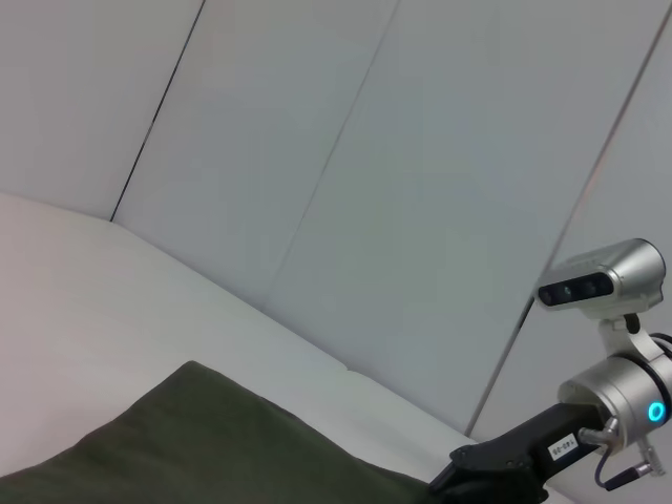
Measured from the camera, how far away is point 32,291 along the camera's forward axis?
636 millimetres

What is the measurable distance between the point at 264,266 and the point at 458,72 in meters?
0.43

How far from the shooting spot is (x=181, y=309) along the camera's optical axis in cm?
83.0

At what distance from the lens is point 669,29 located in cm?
81.5

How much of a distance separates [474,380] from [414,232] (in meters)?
0.23

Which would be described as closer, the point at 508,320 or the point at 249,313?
the point at 508,320

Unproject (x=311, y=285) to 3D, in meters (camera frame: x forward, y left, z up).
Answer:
(1.022, 0.029, -0.046)

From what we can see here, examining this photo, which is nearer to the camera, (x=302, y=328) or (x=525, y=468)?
(x=525, y=468)

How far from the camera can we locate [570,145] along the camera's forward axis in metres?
0.85

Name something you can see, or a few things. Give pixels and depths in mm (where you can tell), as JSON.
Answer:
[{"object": "pale panelled wall", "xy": [368, 159], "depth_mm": 1001}, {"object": "shirt", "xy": [210, 442]}]

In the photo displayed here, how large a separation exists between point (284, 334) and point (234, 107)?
0.43 metres

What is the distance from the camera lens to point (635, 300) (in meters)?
0.51

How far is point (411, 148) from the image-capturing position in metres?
0.97

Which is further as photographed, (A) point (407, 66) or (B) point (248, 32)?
(B) point (248, 32)

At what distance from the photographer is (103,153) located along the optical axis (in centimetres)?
116.2

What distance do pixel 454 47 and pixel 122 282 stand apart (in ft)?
1.90

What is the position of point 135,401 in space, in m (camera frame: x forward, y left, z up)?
(0.450, 0.135, -0.101)

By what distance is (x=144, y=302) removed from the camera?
0.78 metres
